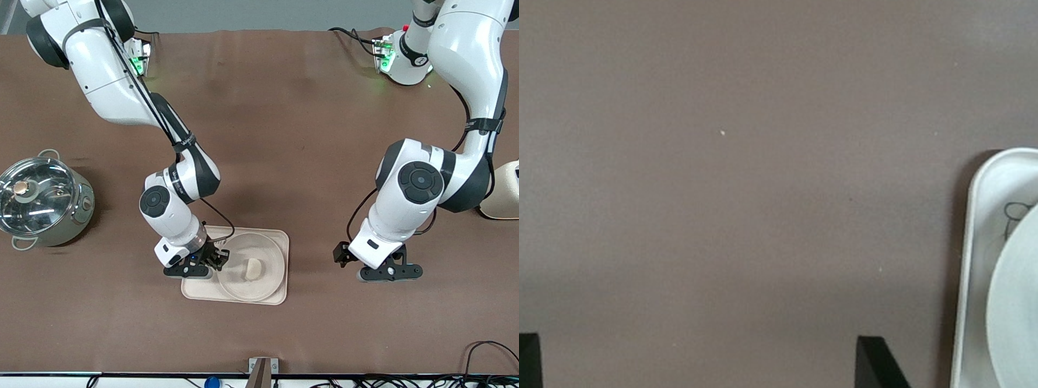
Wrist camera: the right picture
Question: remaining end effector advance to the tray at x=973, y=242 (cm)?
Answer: roughly 19.3 cm

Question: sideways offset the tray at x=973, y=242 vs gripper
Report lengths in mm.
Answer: right: 170 mm

